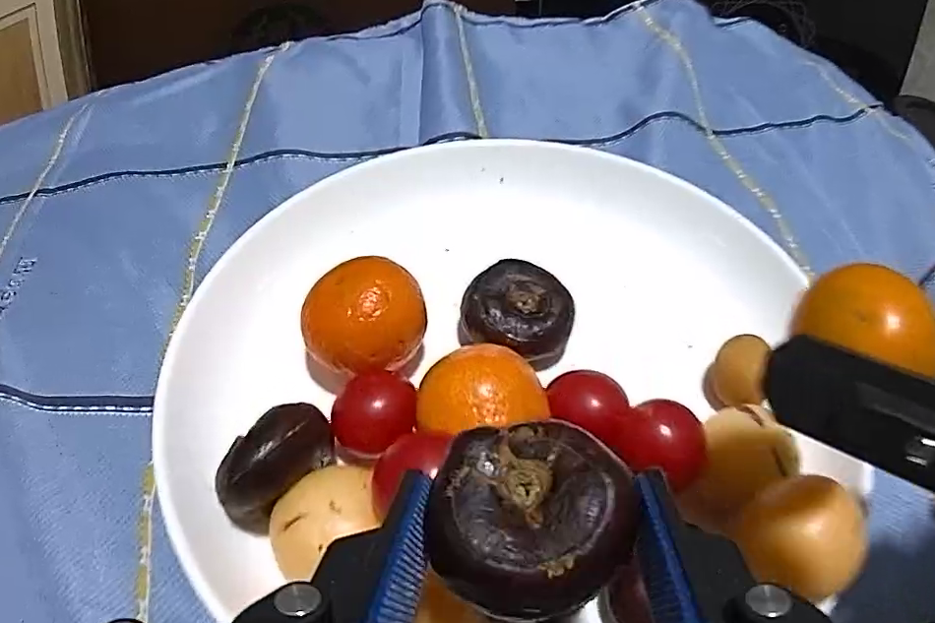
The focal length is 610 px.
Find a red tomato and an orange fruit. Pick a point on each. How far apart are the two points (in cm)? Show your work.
Red tomato: pixel (662, 433), depth ≈ 17.7 cm
Orange fruit: pixel (361, 317), depth ≈ 19.9 cm
Gap in the image plane ≈ 10.3 cm
Depth gap = 19.9 - 17.7 = 2.2 cm
Total distance = sqrt(gap in the image plane^2 + depth gap^2) = sqrt(10.3^2 + 2.2^2) = 10.5 cm
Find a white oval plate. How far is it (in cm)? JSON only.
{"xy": [667, 273], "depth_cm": 27.0}
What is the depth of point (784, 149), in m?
0.366
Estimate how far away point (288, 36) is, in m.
0.980
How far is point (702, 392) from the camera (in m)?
0.237
